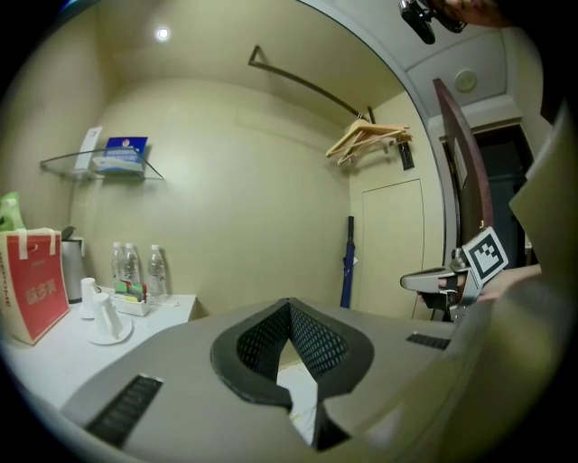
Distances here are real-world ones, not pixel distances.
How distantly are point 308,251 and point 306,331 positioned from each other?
67.7cm

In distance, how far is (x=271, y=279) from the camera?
64.2 centimetres

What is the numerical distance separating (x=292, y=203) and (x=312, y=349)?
669 mm

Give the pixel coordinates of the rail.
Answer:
(307,82)

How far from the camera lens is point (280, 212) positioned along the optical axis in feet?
2.199

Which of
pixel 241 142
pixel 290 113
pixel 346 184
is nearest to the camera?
pixel 241 142

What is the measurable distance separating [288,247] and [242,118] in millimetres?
722

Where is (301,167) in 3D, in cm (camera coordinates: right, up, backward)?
(7.8, 35.3, -73.2)

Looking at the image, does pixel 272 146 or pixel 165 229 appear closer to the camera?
pixel 165 229

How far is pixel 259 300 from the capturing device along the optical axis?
611 millimetres

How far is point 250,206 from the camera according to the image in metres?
0.604

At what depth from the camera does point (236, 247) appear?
574 mm

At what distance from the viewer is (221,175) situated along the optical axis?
1.792 ft

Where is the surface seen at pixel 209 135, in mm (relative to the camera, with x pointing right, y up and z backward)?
(-363, 444, -514)

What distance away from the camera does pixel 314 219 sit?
764 mm

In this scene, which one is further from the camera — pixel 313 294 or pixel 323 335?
pixel 313 294

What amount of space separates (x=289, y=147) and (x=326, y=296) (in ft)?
3.012

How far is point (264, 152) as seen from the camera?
636mm
